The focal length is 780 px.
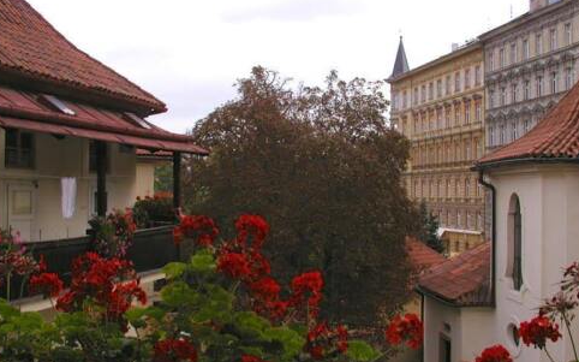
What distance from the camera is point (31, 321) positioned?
427 cm

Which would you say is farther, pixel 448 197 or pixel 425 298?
pixel 448 197

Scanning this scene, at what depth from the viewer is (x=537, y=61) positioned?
2111 inches

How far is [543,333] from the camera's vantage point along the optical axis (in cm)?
480

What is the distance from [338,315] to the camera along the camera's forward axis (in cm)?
2678

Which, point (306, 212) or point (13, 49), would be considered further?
point (306, 212)

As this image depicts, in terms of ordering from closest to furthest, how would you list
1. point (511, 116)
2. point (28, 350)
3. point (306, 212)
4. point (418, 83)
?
point (28, 350), point (306, 212), point (511, 116), point (418, 83)

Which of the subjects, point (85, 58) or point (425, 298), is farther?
point (425, 298)

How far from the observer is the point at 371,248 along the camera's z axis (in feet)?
84.7

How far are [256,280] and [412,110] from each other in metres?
71.3

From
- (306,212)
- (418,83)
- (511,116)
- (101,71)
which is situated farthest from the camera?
(418,83)

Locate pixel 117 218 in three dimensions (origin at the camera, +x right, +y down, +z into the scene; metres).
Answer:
(-2.84, 0.62, 12.90)

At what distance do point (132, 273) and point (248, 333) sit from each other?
1499 mm

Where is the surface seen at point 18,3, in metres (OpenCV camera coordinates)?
(-5.90, -3.87, 17.10)

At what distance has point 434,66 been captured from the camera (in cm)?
6859

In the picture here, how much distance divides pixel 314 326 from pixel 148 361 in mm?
953

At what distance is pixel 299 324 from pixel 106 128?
30.5 feet

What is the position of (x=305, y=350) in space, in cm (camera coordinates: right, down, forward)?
(8, 88, 404)

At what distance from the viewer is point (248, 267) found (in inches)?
162

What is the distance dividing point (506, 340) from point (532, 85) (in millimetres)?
38237

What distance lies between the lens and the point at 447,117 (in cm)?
6722

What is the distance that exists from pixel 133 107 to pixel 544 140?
9253 mm

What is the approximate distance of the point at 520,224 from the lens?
18.7 m
